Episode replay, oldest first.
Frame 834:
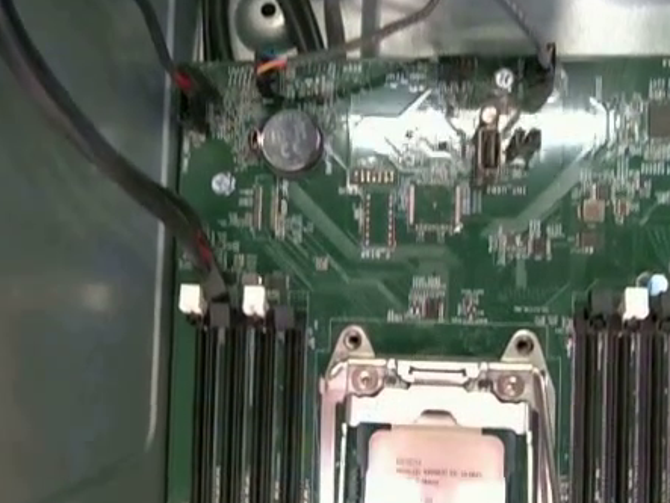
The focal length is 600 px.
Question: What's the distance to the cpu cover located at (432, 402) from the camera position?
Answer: 18.6 cm

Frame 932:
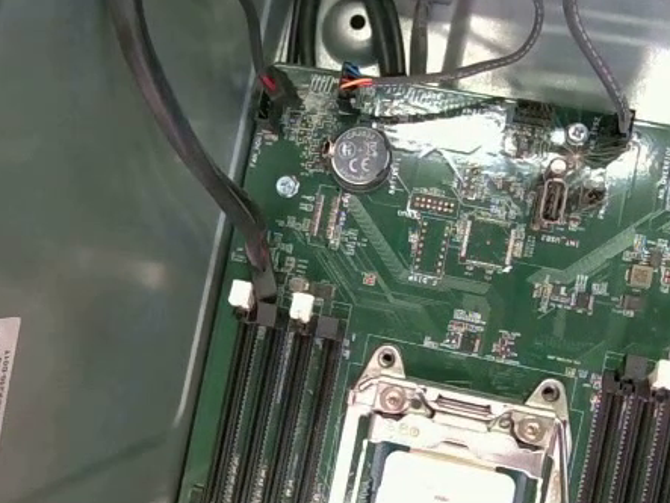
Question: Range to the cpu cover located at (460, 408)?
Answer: 19.2 cm

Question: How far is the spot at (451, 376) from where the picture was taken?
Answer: 20.0 cm

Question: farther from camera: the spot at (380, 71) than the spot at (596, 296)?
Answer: Yes

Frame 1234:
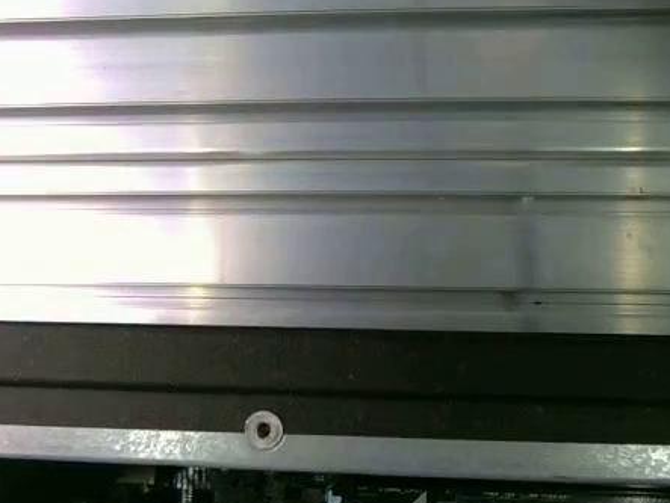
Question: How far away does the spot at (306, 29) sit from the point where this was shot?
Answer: 26.6 cm

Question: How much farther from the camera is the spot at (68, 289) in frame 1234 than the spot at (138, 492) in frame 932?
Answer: 9.5 cm

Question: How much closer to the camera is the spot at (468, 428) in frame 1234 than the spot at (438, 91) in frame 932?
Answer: 13.8 cm

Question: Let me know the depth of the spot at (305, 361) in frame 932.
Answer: 20.4 cm

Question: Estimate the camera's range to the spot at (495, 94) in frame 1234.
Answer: 25.5 cm

